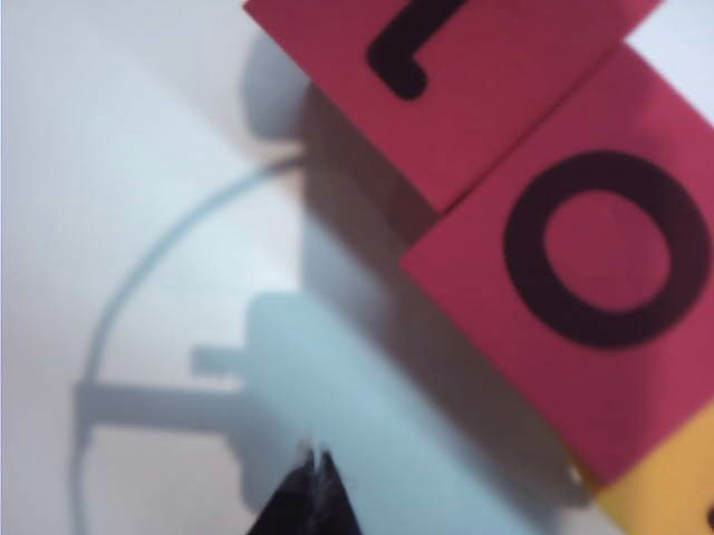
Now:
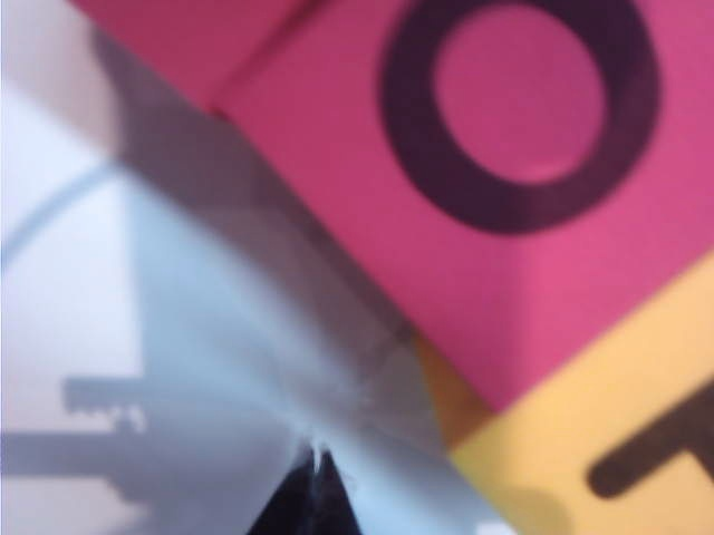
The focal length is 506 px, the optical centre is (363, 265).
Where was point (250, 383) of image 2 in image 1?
[409, 402]
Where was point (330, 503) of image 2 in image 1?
on the gripper
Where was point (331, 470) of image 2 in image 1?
on the gripper
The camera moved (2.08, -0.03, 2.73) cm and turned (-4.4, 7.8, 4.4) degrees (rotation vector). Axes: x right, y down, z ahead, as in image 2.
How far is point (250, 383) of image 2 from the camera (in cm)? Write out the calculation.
Match in image 1: (409, 402)
Lens distortion: small
Corrected for the turn = (409, 402) rotated by (4.4, -7.8, -4.4) degrees = (348, 359)
Parallax in x = 348 - 250 = 98 px
Pixels from centre = 348 - 363 = -15 px
Depth = (focal length × move right - pixels from centre × move ahead) / parallax = (506 × 2.08 - (-15) × 2.73) / 98 = (1052.48 - (-40.95)) / 98 = 1093.43 / 98 = 11.2 cm
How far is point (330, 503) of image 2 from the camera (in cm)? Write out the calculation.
Match in image 1: it moves with the camera, so can't triangulate
Depth by eye ≈ 7.9 cm
